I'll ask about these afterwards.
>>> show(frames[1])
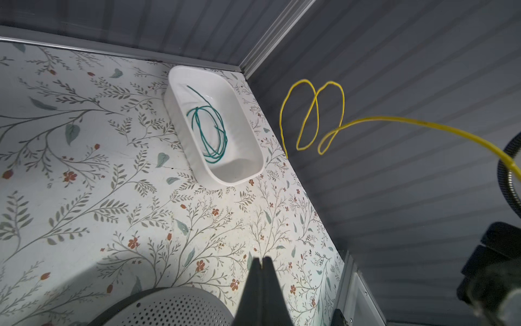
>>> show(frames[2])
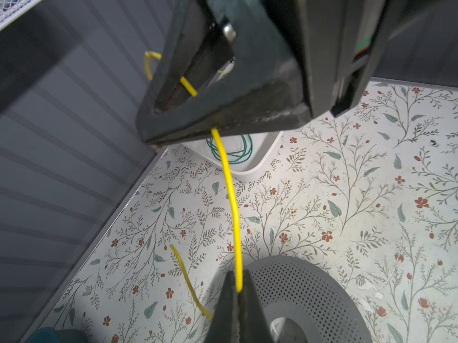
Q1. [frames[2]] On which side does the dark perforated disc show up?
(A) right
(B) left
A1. (A)

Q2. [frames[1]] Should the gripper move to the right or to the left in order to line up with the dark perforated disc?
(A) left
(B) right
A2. (A)

